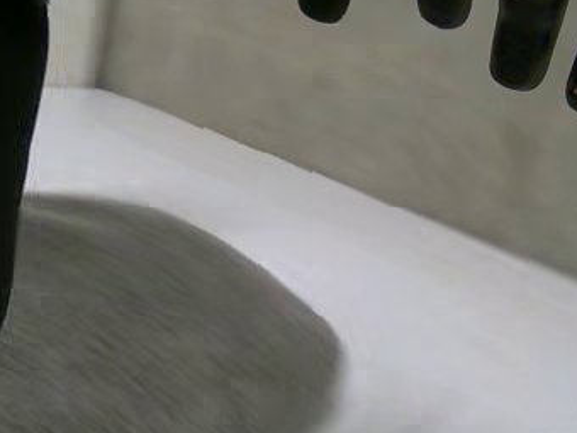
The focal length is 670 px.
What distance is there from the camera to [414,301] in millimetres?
479

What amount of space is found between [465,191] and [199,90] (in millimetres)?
375

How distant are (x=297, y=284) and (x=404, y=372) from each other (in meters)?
0.115

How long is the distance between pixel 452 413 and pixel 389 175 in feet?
1.399

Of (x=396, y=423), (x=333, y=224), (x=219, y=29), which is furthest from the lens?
(x=219, y=29)

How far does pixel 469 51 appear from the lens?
67.3 centimetres

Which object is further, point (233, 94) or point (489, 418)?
point (233, 94)

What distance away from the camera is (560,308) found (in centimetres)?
54.4

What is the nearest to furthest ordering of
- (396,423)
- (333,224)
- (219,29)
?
(396,423)
(333,224)
(219,29)

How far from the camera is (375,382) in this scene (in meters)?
0.350

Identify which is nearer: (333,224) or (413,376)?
(413,376)

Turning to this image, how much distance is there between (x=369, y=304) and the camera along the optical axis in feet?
1.491

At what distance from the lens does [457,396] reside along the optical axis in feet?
1.172

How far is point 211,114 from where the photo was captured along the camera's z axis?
871 mm

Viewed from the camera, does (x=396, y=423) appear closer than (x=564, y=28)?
Yes

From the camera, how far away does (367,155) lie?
0.751m

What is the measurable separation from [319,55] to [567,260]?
349mm

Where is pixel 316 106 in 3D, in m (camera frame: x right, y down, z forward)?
(0.032, -0.124, 0.780)

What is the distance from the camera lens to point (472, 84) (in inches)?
26.55

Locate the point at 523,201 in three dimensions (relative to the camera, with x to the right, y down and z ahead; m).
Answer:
(0.232, -0.015, 0.658)

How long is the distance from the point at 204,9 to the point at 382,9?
0.246 metres

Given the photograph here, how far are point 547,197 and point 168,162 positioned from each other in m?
0.375

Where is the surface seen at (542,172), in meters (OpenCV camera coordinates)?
(0.245, -0.042, 0.645)
